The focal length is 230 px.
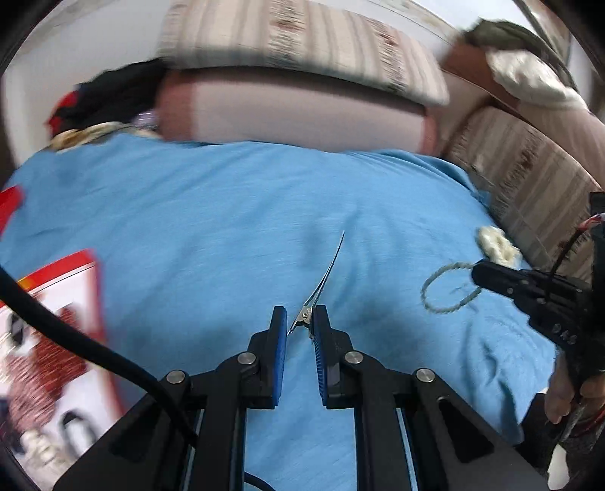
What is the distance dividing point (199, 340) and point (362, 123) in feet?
1.916

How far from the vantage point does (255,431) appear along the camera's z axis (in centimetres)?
14.6

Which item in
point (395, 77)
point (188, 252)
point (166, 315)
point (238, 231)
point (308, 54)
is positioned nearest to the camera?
point (166, 315)

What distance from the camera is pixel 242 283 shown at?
0.240m

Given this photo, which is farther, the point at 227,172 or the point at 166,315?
the point at 227,172

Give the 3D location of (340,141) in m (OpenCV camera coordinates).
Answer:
(0.101, -0.284, 0.538)

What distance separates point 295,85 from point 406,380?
0.558m

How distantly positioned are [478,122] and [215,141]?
0.787m

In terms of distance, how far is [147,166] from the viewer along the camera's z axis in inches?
13.40

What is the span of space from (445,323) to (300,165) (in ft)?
1.197

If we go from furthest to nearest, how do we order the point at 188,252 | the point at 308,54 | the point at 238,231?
1. the point at 308,54
2. the point at 238,231
3. the point at 188,252

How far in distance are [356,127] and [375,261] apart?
403 millimetres

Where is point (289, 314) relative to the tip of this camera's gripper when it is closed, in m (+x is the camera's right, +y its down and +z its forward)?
(-0.011, 0.027, 0.098)

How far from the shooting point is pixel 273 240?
28.6 cm

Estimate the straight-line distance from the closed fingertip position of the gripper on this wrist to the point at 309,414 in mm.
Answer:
111

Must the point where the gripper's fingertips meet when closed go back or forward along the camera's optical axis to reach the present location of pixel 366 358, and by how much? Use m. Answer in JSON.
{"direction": "back", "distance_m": 0.055}

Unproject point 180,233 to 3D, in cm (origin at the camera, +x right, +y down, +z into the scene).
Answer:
(-14.9, -2.4, 26.1)

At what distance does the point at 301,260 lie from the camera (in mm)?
275

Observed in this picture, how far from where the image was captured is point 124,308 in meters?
0.184

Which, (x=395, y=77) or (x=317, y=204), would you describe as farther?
(x=395, y=77)

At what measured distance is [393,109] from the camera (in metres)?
0.508

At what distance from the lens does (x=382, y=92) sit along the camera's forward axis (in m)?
0.476

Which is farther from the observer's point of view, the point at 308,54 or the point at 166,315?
the point at 308,54

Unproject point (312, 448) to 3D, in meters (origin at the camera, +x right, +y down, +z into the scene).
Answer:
(0.010, 0.165, 0.144)

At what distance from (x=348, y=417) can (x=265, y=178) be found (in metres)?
0.355

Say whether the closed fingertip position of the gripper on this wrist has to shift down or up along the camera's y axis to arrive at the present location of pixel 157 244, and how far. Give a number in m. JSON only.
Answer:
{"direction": "up", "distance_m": 0.045}

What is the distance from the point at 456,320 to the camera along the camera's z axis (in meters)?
0.261
